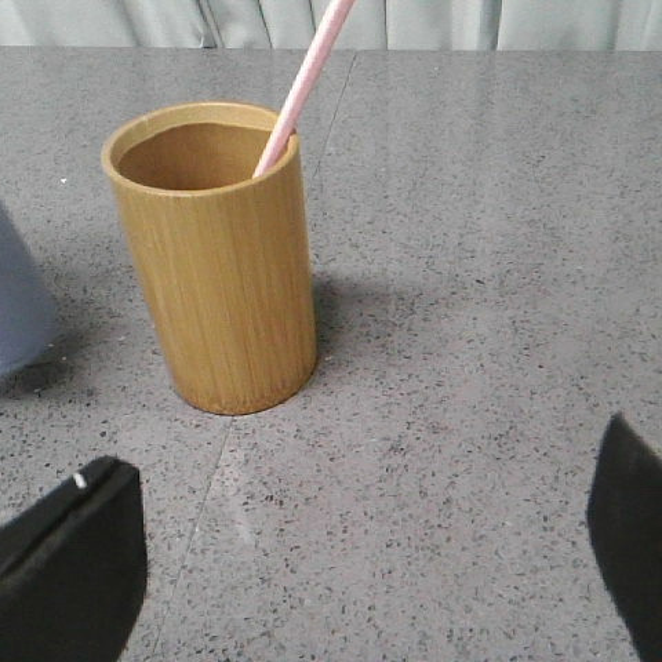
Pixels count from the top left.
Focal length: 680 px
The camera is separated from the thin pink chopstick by 285 millimeters.
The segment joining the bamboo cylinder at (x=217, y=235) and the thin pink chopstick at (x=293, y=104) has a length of 65 millimeters.
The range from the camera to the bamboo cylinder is 272 millimeters.
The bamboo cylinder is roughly 77 millimeters across.
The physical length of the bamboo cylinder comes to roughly 148 millimeters.
